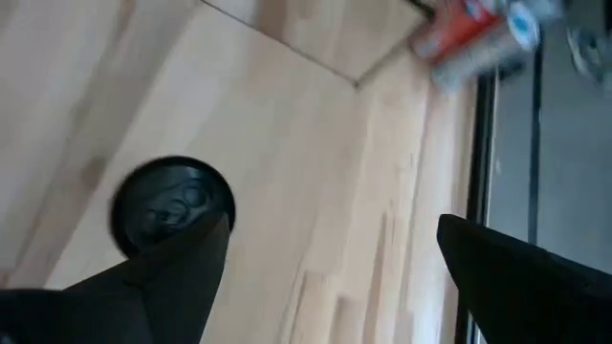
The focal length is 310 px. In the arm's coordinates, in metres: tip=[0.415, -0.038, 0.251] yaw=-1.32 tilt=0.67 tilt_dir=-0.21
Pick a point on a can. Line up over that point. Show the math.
Can: at (511, 39)
Where the gripper would land: (247, 237)
Error right in the picture ≈ 0.280 m
Error up in the picture ≈ 0.231 m
Picture right, in the arm's axes = (cos(yaw), sin(yaw)) = (cos(-1.32), sin(-1.32)) = (0.248, -0.969)
Picture up, in the arm's axes = (-sin(yaw), cos(yaw)) = (0.969, 0.248)
Move = error right · picture right + error up · picture up = 0.280 · (0.248, -0.969) + 0.231 · (0.969, 0.248) = (0.293, -0.214) m
Target = tip + move = (0.415, -0.038) + (0.293, -0.214) = (0.708, -0.252) m
Length of the move = √(0.293² + (-0.214)²) = 0.363 m
Lined up already (within 0.02 m)? 0.363 ≥ 0.02, so no
